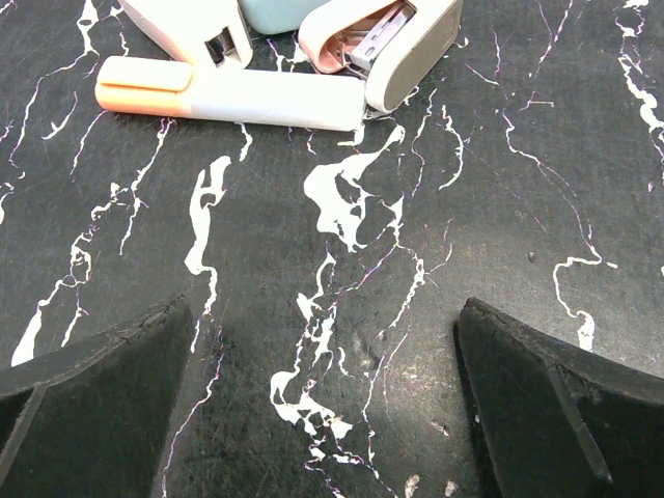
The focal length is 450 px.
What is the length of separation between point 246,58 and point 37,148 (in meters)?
0.102

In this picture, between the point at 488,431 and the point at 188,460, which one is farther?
the point at 188,460

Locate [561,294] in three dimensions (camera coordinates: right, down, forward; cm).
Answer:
(8.0, 1.6, 15.4)

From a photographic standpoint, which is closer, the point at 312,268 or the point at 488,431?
the point at 488,431

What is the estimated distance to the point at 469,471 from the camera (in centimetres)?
13.7

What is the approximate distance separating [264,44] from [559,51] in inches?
5.19

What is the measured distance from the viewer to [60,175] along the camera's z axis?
193 millimetres

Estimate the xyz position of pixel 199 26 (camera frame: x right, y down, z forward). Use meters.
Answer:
(-0.055, -0.092, 0.185)

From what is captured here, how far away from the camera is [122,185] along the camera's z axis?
0.188 m

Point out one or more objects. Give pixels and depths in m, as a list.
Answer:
- highlighter (232,93): 0.185 m

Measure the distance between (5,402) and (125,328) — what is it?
48 mm

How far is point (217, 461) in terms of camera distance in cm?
14.4

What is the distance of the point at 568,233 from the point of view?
0.533 feet

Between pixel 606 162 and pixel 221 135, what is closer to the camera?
pixel 606 162

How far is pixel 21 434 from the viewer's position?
6.4 cm

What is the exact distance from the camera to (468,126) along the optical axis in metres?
0.184

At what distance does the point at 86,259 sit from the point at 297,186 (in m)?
0.088

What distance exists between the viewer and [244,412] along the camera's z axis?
0.149 metres
